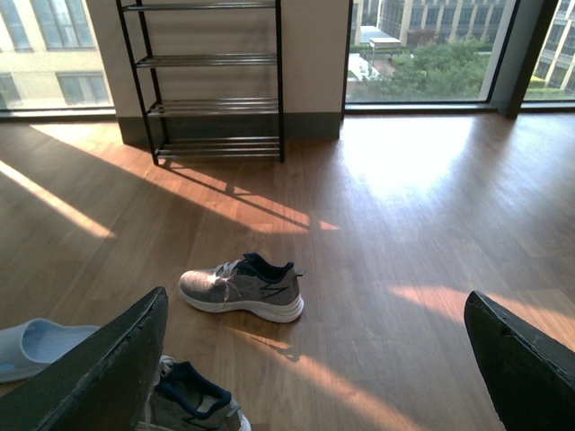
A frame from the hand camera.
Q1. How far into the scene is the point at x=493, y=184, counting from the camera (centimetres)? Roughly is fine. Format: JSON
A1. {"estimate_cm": 124}

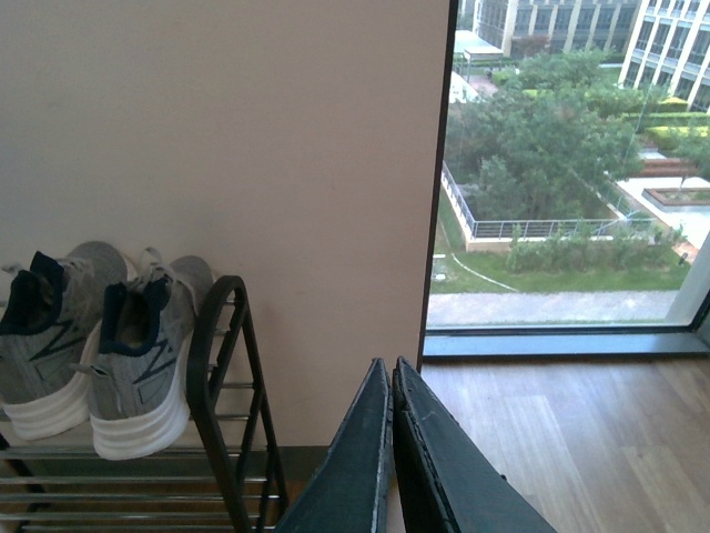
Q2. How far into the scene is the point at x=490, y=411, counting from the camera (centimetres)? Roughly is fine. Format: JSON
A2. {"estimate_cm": 103}

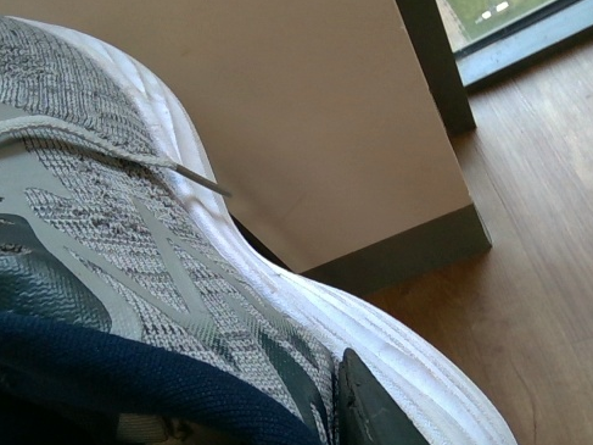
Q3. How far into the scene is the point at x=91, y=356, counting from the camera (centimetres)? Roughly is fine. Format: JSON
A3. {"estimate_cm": 6}

